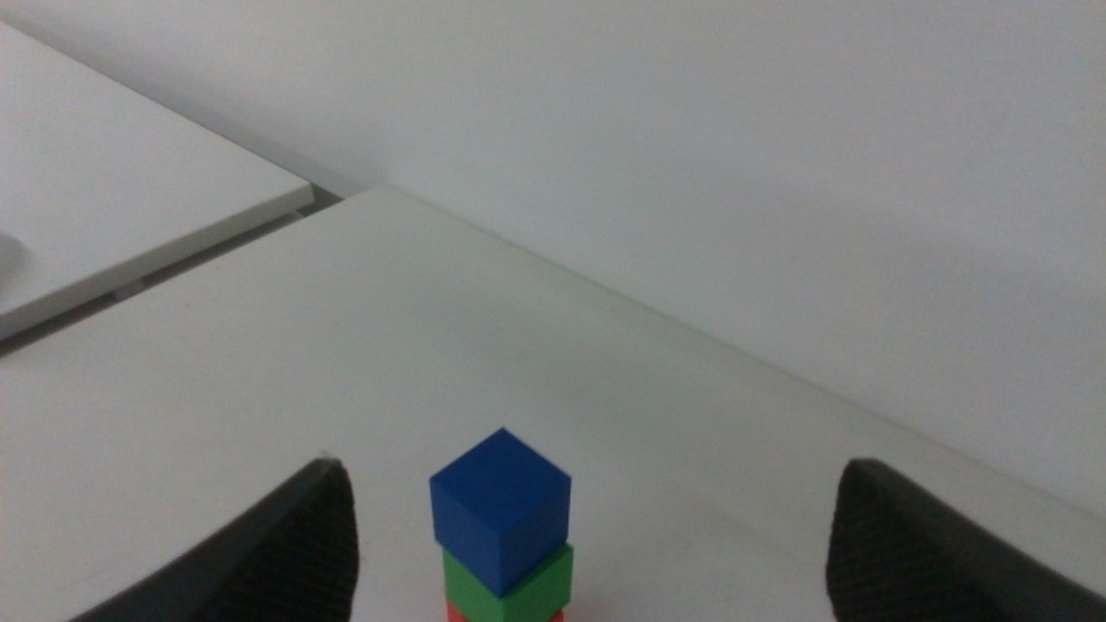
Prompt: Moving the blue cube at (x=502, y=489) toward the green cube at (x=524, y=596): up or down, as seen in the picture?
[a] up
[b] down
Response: [b]

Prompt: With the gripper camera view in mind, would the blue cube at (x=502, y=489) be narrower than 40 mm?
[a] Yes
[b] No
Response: [b]

